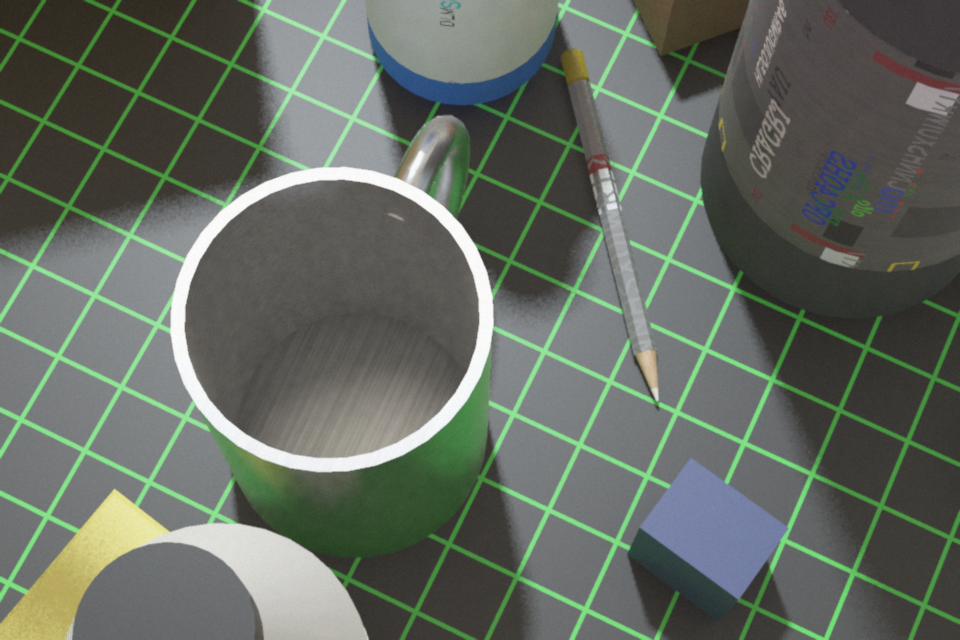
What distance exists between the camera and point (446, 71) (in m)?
0.506

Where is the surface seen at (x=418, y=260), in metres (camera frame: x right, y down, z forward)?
(-0.016, -0.016, 0.444)

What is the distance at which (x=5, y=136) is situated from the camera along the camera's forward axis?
0.522 meters

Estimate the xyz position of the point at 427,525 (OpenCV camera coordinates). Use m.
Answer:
(-0.015, 0.057, 0.470)

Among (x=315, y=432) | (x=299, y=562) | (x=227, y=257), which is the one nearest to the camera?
(x=299, y=562)

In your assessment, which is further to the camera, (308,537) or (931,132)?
(308,537)

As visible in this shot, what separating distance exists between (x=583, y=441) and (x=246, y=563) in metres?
0.189

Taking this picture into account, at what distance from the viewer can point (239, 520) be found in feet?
1.588

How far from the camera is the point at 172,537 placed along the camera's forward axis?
0.339 meters

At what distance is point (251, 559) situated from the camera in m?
0.322

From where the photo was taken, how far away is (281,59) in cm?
53.2

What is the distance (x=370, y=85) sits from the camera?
0.529 m

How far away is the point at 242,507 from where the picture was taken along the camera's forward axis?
0.485 m

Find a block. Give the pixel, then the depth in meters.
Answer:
[706, 540], 0.446 meters

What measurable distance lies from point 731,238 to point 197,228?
0.160m

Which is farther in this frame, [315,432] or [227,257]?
[315,432]

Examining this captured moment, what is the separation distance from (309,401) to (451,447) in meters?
0.090

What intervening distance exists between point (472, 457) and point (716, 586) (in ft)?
0.238
